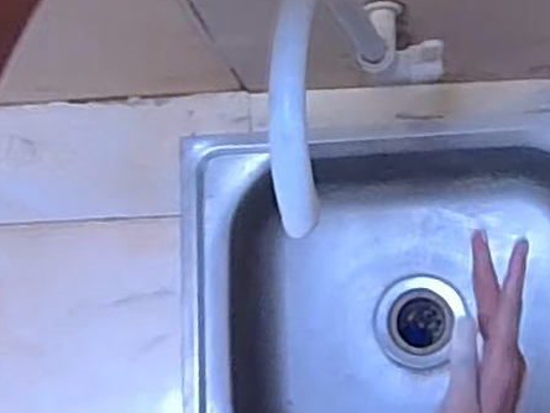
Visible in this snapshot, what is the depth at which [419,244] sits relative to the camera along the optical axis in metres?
0.944

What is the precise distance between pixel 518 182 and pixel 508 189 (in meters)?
0.015

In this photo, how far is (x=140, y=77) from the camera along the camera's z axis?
0.899 meters

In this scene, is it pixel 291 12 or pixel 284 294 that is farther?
pixel 284 294

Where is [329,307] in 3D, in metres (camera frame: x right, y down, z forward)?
(0.066, 0.122, 0.937)

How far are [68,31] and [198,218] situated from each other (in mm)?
233

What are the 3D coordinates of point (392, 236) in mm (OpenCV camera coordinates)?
(144, 37, 947)

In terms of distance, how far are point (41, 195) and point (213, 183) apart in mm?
201

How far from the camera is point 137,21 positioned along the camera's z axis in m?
0.869

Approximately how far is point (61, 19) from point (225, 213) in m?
0.257

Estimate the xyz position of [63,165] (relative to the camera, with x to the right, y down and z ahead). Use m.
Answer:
(-0.235, -0.044, 0.917)

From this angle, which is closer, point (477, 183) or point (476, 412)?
point (476, 412)

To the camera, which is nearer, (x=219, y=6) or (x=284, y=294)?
(x=219, y=6)

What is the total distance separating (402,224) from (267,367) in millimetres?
239

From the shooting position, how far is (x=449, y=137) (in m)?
0.834

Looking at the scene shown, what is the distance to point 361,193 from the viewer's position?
94.6 centimetres

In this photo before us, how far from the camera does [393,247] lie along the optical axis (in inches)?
37.20

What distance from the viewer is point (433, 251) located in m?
0.940

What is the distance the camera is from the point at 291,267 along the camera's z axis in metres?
0.941

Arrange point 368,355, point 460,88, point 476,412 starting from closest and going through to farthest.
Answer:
1. point 476,412
2. point 460,88
3. point 368,355

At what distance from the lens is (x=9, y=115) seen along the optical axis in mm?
911

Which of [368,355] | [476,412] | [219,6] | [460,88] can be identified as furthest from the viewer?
[368,355]

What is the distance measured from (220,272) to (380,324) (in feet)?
0.708
